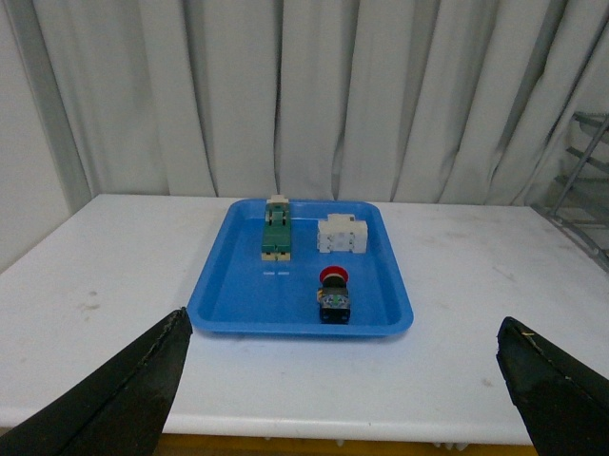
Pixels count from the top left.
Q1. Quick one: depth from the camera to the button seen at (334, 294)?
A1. 46.5 centimeters

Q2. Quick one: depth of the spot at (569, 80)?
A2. 59.8 centimeters

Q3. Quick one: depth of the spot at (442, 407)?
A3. 37.3 centimeters

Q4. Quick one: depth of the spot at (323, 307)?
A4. 45.0 centimeters

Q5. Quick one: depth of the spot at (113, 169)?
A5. 73.3 centimeters

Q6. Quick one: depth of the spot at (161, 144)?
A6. 68.7 centimeters

